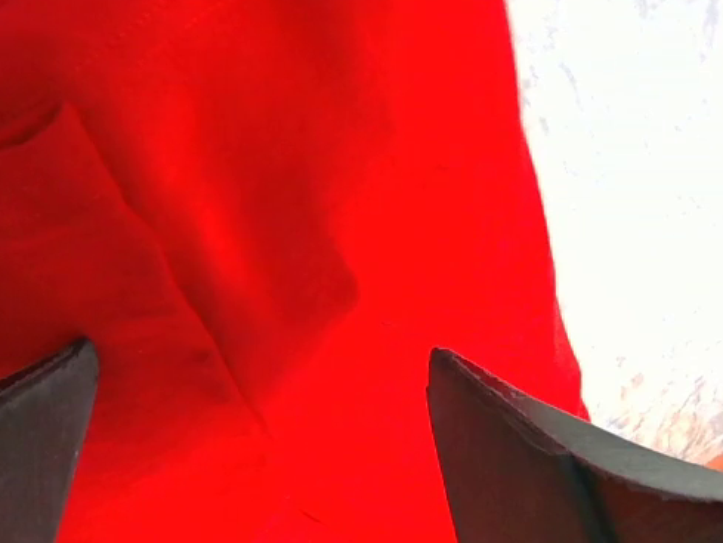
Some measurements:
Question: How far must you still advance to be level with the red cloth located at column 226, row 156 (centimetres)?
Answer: 3.0

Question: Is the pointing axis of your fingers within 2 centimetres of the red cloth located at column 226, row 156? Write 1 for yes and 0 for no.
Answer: 0

